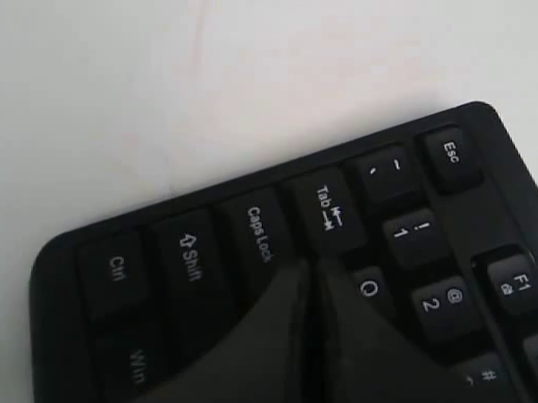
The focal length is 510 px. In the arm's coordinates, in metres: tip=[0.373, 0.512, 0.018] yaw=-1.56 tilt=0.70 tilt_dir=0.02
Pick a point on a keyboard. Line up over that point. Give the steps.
Keyboard: at (440, 210)
Where the gripper would land: (307, 328)
Error right in the picture ≈ 0.036 m
Error up in the picture ≈ 0.030 m
Picture right, in the arm's axes = (cos(yaw), sin(yaw)) = (cos(-1.56), sin(-1.56)) = (0.011, -1.000)
Picture up, in the arm's axes = (-sin(yaw), cos(yaw)) = (1.000, 0.011)
Move = error right * picture right + error up * picture up = 0.036 * (0.011, -1.000) + 0.030 * (1.000, 0.011) = (0.030, -0.036) m
New position = tip + move = (0.373, 0.512) + (0.030, -0.036) = (0.403, 0.476) m
Distance to move = sqrt(0.030^2 + (-0.036)^2) = 0.047 m
Already lined up (within 0.02 m)? 0.047 >= 0.02, so no
